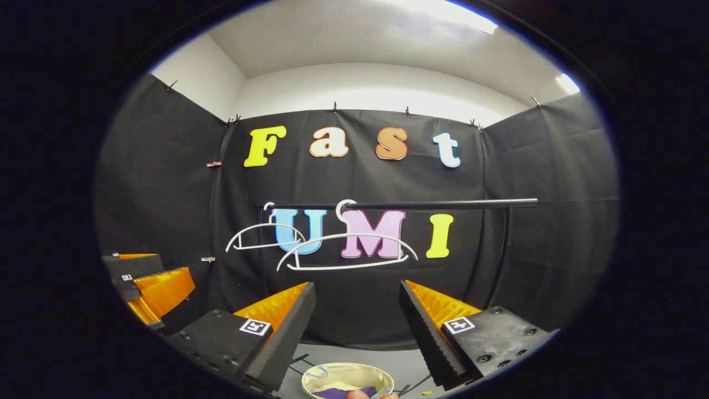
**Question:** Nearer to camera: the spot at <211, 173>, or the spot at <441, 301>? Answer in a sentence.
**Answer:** The spot at <441, 301> is the nearer one.

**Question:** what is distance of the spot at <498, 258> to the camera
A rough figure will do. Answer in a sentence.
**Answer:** It's 79 cm away.

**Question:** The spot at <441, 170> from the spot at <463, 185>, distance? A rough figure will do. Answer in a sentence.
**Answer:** My estimate is 19 cm.

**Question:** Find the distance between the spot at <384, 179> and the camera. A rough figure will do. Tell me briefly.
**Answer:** Close to 100 cm.

